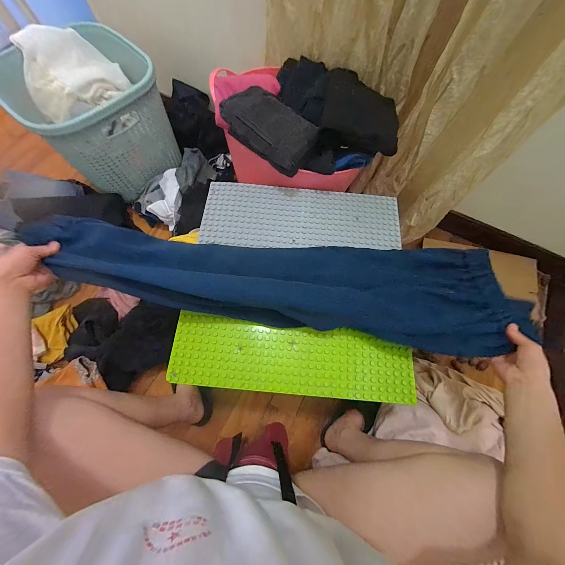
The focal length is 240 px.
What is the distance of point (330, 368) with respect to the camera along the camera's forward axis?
0.492 meters

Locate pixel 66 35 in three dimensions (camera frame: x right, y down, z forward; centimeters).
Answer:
(-66.0, -75.2, 72.5)

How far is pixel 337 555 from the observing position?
0.261m

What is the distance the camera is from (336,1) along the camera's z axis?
1.798ft

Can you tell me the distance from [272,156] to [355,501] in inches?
28.41

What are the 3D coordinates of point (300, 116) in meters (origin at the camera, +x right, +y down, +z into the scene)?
(0.044, -0.397, 0.568)

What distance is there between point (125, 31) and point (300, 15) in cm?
65.8

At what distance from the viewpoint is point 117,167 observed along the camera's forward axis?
805 millimetres

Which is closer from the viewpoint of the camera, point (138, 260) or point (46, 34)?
point (138, 260)

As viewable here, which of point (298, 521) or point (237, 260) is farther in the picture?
point (237, 260)

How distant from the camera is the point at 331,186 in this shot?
0.838 m

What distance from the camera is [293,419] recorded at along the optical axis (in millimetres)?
744

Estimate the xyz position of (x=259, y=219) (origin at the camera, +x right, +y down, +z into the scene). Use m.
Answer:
(-0.058, -0.163, 0.613)

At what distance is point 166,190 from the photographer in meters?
0.863

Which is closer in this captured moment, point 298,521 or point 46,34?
point 298,521

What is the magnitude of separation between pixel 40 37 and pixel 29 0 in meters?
0.748

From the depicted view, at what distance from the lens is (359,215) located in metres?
0.623

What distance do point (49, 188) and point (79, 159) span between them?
0.736 ft

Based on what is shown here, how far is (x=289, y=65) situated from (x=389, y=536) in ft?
3.483

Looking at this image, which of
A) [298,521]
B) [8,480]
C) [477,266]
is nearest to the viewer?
[8,480]

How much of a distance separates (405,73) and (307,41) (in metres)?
0.296

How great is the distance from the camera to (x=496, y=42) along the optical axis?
1.411 feet

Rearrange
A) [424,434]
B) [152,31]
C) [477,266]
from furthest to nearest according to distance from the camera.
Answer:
[152,31], [424,434], [477,266]
